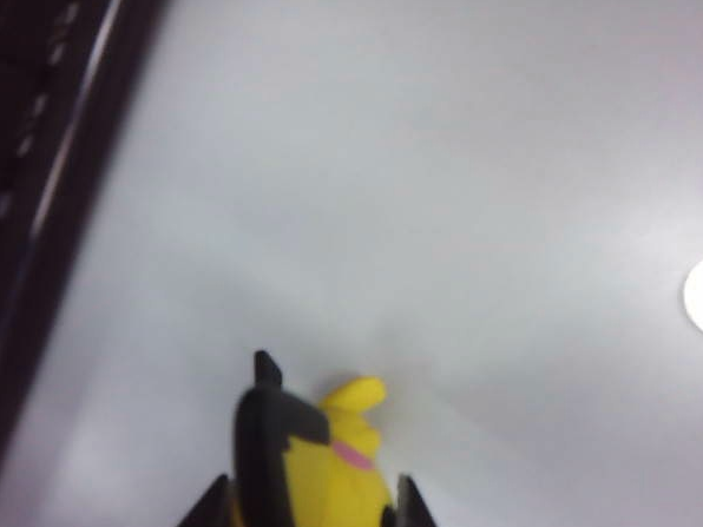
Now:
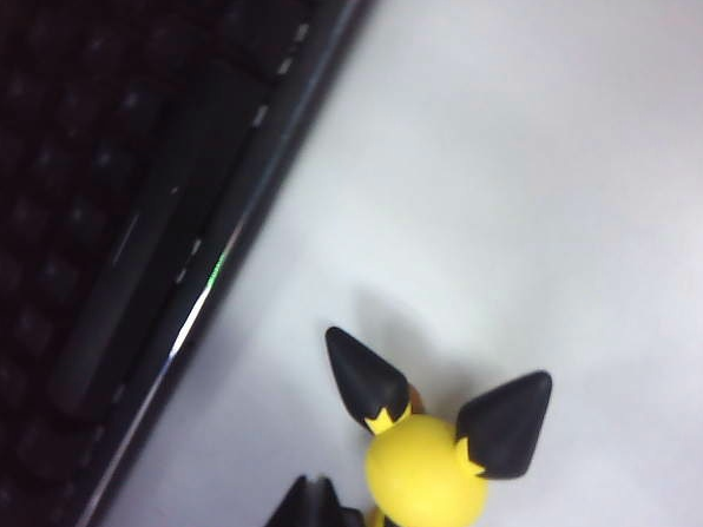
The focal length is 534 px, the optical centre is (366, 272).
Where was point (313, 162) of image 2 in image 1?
[110, 227]
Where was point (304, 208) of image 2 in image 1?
[107, 283]
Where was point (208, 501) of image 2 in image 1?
out of view
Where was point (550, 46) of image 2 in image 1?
[350, 64]
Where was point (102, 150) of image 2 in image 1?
out of view
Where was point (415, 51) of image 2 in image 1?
[208, 87]
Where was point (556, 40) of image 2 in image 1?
[355, 56]
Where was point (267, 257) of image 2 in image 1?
[70, 349]
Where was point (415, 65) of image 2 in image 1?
[210, 102]
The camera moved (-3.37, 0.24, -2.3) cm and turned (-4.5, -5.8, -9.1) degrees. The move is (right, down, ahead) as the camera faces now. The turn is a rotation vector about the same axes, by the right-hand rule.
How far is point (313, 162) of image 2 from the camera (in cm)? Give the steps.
Same point in image 1: (110, 227)
Lens distortion: small
With the camera's turn undone = (110, 227) rotated by (4.5, 5.8, 9.1) degrees = (184, 152)
Disparity in x = 184 - 313 = -129 px
Pixels from centre = 184 - 366 = -182 px
Depth = (focal length × move right - pixels from centre × move ahead) / disparity = (534 × (-3.37) - (-182) × (-2.3)) / (-129) = (-1799.58 - 418.6) / (-129) = -2218.18 / (-129) = 17.2 cm
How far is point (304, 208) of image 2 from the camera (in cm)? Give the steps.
Same point in image 1: (107, 283)
Lens distortion: small
With the camera's turn undone = (107, 283) rotated by (4.5, 5.8, 9.1) degrees = (174, 206)
Disparity in x = 174 - 304 = -130 px
Pixels from centre = 174 - 366 = -192 px
Depth = (focal length × move right - pixels from centre × move ahead) / disparity = (534 × (-3.37) - (-192) × (-2.3)) / (-130) = (-1799.58 - 441.6) / (-130) = -2241.18 / (-130) = 17.2 cm
